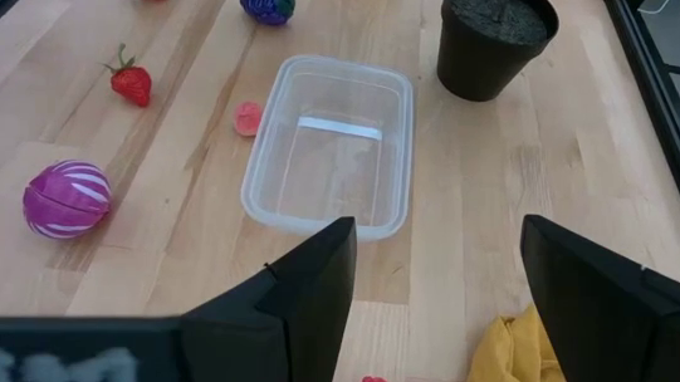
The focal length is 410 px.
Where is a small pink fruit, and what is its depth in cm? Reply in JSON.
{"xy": [248, 111], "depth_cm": 37.1}
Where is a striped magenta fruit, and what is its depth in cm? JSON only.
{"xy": [68, 194], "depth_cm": 27.0}
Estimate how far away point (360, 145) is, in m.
0.394
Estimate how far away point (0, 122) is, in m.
0.334
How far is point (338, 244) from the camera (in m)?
0.086
